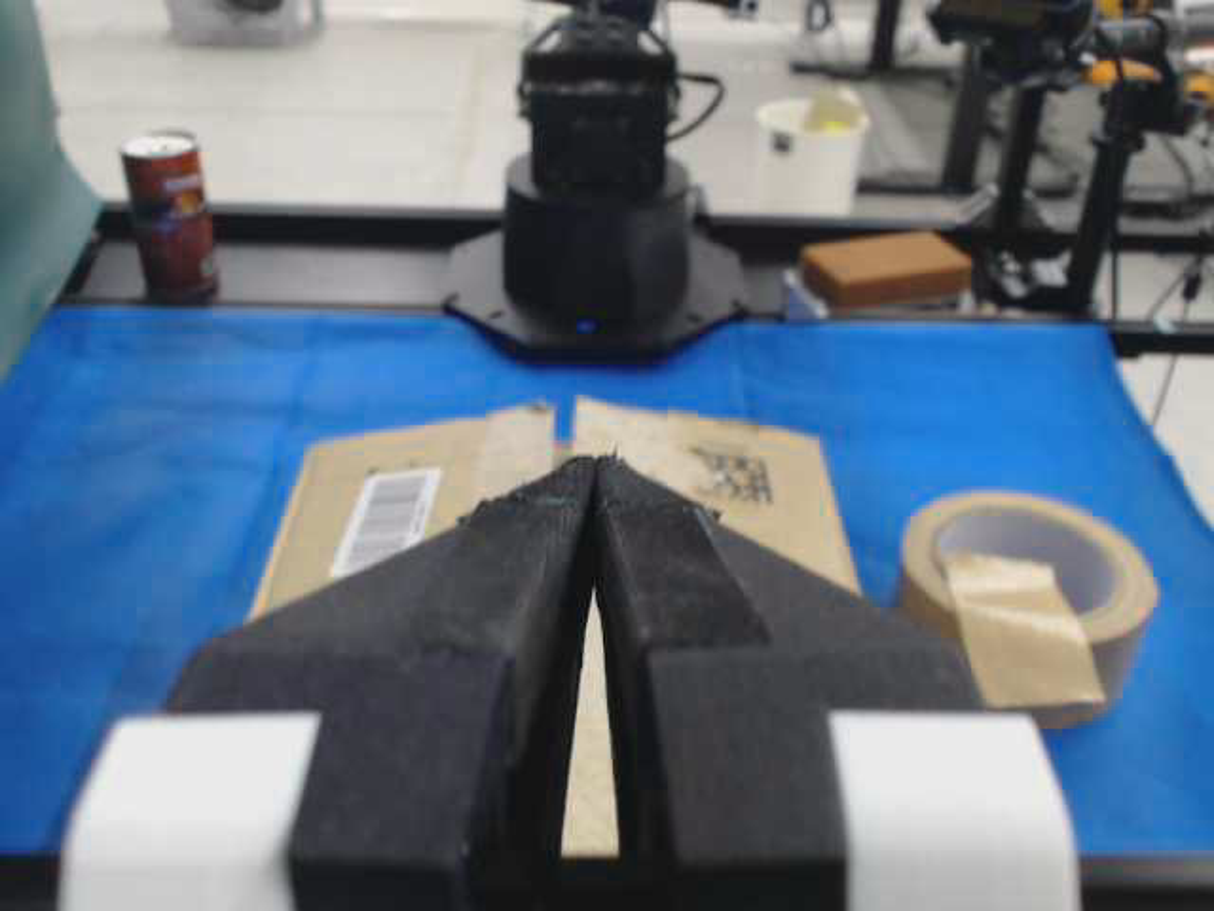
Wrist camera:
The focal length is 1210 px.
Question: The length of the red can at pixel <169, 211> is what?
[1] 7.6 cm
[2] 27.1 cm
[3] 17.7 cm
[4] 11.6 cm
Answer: [4] 11.6 cm

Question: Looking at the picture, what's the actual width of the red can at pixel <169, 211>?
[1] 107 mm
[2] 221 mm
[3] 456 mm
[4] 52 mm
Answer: [4] 52 mm

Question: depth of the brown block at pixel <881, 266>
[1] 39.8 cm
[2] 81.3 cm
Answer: [2] 81.3 cm

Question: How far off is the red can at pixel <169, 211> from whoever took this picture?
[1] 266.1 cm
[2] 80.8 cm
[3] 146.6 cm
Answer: [2] 80.8 cm

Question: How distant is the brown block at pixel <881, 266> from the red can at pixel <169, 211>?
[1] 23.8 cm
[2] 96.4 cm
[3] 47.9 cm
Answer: [3] 47.9 cm

